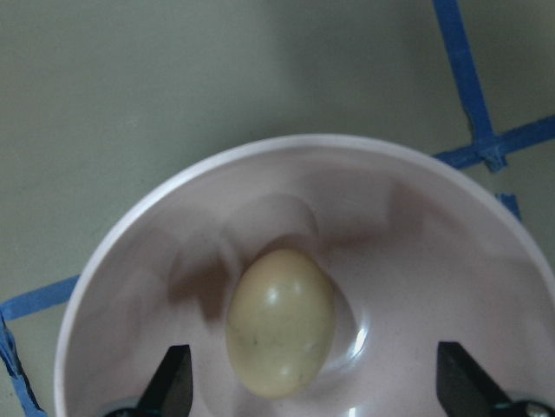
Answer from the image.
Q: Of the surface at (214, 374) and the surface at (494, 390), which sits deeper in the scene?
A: The surface at (214, 374)
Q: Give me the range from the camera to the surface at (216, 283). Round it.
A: 17 centimeters
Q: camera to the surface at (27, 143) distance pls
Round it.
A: 18 centimeters
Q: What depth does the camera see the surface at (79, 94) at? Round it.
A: 17 centimeters
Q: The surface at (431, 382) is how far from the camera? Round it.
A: 16 centimeters
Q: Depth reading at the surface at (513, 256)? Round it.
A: 16 centimeters
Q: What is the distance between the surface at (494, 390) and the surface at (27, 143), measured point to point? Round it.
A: 20 centimeters
